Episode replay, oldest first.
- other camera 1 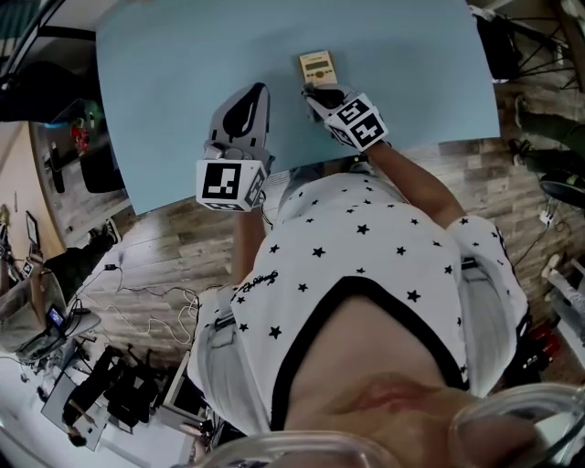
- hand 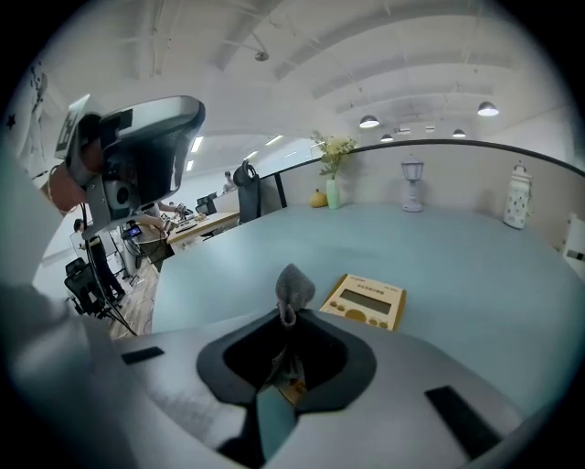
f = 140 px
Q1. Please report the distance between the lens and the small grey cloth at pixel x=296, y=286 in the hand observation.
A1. I'd estimate 10.2 cm.

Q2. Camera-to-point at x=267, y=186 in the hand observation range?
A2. Looks like 101.7 cm.

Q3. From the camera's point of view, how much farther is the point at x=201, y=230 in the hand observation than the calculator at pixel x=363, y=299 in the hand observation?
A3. 95.6 cm farther.

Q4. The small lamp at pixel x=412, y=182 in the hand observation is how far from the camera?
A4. Close to 35.4 cm.

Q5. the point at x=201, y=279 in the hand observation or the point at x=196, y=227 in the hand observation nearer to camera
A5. The point at x=201, y=279 in the hand observation is closer to the camera.

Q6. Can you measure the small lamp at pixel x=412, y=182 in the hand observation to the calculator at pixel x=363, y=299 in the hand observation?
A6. About 46.0 cm apart.

